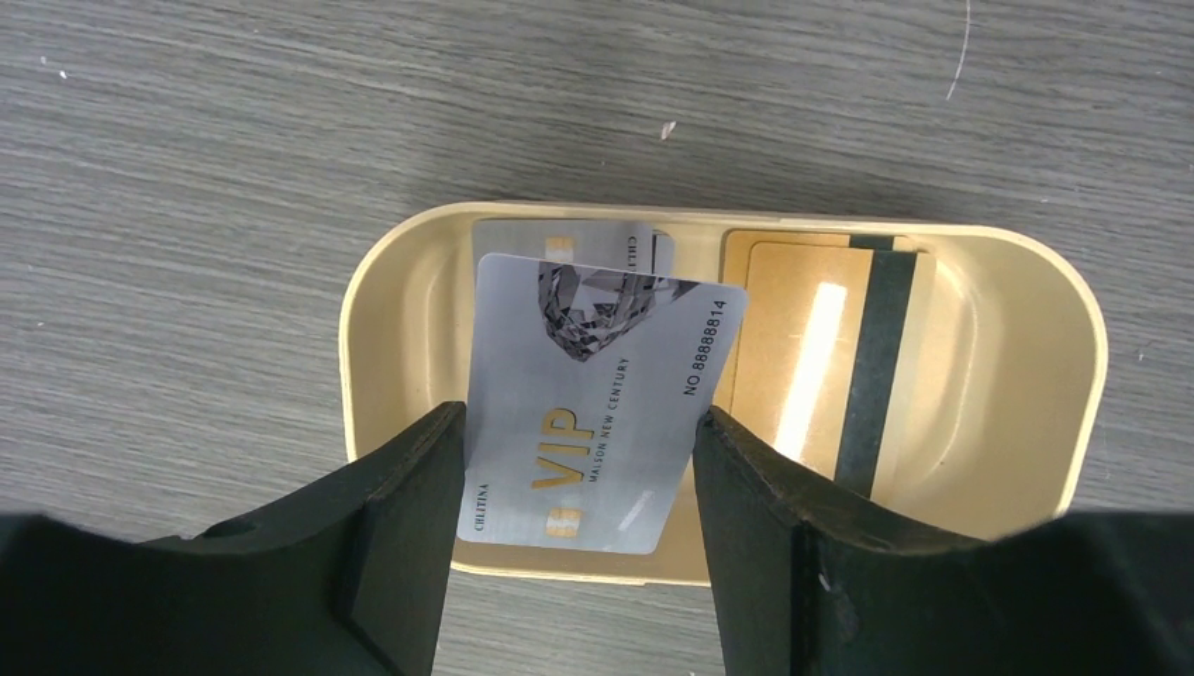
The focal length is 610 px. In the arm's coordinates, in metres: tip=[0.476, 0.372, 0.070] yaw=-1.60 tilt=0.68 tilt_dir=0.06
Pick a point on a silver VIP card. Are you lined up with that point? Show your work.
Silver VIP card: pixel (603, 341)
Where the gripper would land if lowered vertically: (577, 419)
Offset right in the image ≈ 0.006 m
Offset up in the image ≈ 0.021 m
Image right, in the arm's axes = (cos(yaw), sin(yaw)) = (cos(-1.60), sin(-1.60)) = (-0.029, -1.000)
Image up, in the arm's axes = (-sin(yaw), cos(yaw)) = (1.000, -0.029)
Move = offset right × image right + offset up × image up = 0.006 × (-0.029, -1.000) + 0.021 × (1.000, -0.029) = (0.021, -0.007) m
Target = tip + move = (0.476, 0.372) + (0.021, -0.007) = (0.497, 0.365) m
Distance to move = √(0.021² + (-0.007)²) = 0.022 m
Lined up (within 0.02 m)? 0.022 ≥ 0.02, so no
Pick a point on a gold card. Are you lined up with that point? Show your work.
Gold card: pixel (814, 390)
Where the gripper would land if lowered vertically: (577, 419)
Offset right in the image ≈ 0.070 m
Offset up in the image ≈ -0.004 m
Image right, in the arm's axes = (cos(yaw), sin(yaw)) = (cos(-1.60), sin(-1.60)) = (-0.029, -1.000)
Image up, in the arm's axes = (-sin(yaw), cos(yaw)) = (1.000, -0.029)
Move = offset right × image right + offset up × image up = 0.070 × (-0.029, -1.000) + (-0.004) × (1.000, -0.029) = (-0.006, -0.070) m
Target = tip + move = (0.476, 0.372) + (-0.006, -0.070) = (0.470, 0.302) m
Distance to move = √((-0.006)² + (-0.070)²) = 0.070 m
Lined up (within 0.02 m)? 0.070 ≥ 0.02, so no
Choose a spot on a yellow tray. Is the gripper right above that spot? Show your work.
Yellow tray: pixel (1013, 373)
Where the gripper would land if lowered vertically: (577, 419)
Offset right in the image ≈ 0.122 m
Offset up in the image ≈ 0.005 m
Image right, in the arm's axes = (cos(yaw), sin(yaw)) = (cos(-1.60), sin(-1.60)) = (-0.029, -1.000)
Image up, in the arm's axes = (-sin(yaw), cos(yaw)) = (1.000, -0.029)
Move = offset right × image right + offset up × image up = 0.122 × (-0.029, -1.000) + 0.005 × (1.000, -0.029) = (0.001, -0.122) m
Target = tip + move = (0.476, 0.372) + (0.001, -0.122) = (0.477, 0.250) m
Distance to move = √(0.001² + (-0.122)²) = 0.122 m
Lined up (within 0.02 m)? 0.122 ≥ 0.02, so no
